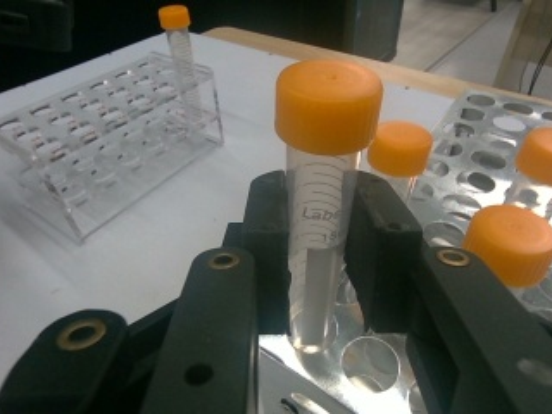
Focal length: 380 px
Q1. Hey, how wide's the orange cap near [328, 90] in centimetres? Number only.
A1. 1.7

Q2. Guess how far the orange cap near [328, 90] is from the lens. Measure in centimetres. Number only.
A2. 6.2

